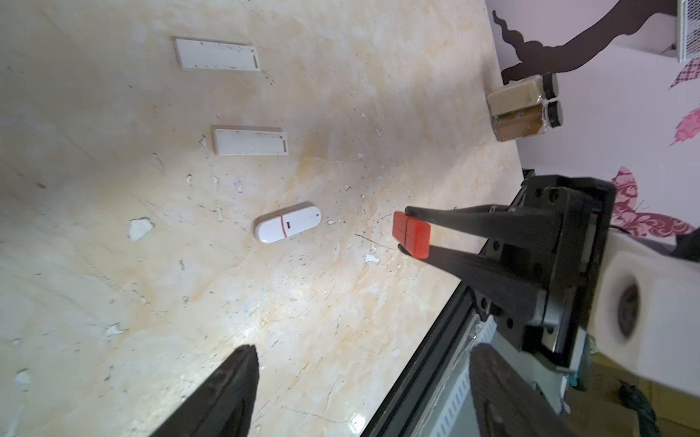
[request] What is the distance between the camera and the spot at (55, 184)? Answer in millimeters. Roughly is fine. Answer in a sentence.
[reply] The depth is 156 millimeters.
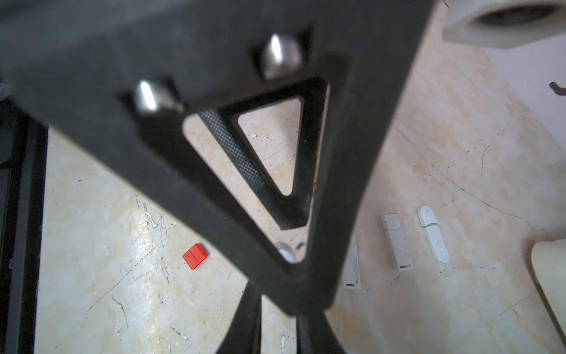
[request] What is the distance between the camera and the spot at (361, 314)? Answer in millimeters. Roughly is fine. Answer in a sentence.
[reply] The depth is 201 millimeters.
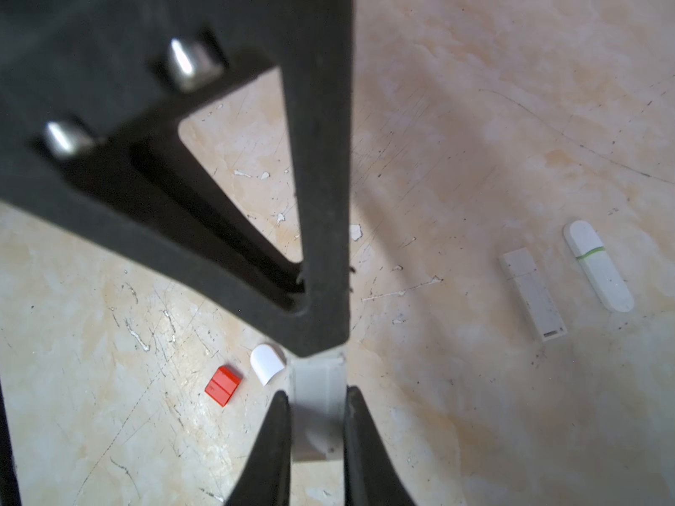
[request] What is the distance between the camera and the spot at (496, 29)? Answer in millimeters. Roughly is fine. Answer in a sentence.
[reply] The depth is 258 millimeters.
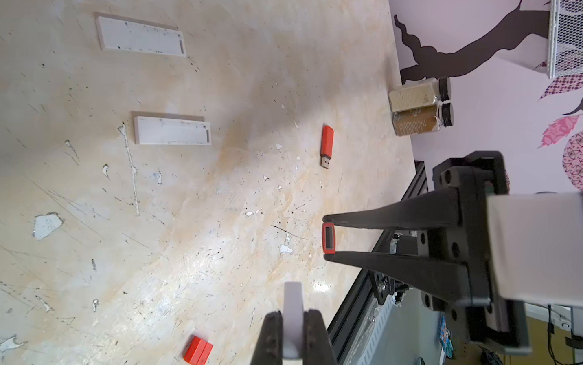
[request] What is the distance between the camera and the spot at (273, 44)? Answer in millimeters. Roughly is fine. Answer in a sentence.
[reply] The depth is 290 millimeters.
